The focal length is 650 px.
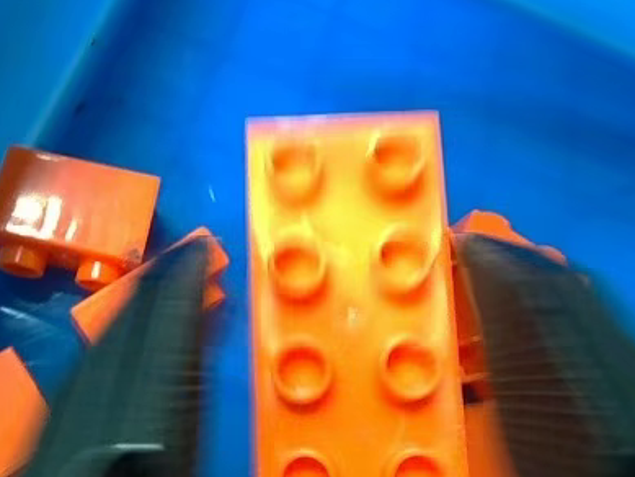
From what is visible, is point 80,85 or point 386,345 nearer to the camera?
point 386,345

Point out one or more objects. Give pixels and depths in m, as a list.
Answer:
- flat orange eight-stud brick [355, 347]: 0.097 m

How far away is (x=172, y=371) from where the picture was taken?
69mm

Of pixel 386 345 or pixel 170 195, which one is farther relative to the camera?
pixel 170 195

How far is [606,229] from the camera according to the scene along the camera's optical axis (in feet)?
0.592

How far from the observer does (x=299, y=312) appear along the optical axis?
0.318ft

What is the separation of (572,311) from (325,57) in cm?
11.4

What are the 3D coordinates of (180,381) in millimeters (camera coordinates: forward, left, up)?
(69, 15, -16)

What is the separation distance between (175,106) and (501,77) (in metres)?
0.097

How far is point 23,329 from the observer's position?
125 millimetres

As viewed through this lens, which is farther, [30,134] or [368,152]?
[30,134]

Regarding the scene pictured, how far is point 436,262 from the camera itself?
0.330 feet

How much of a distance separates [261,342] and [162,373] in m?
0.029

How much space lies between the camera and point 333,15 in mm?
181

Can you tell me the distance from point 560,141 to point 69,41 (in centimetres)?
13.5

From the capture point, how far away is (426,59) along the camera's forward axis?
0.186 meters

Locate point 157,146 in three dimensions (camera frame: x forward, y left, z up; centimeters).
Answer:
(14.7, 3.7, 2.2)

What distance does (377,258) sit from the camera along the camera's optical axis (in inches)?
3.90
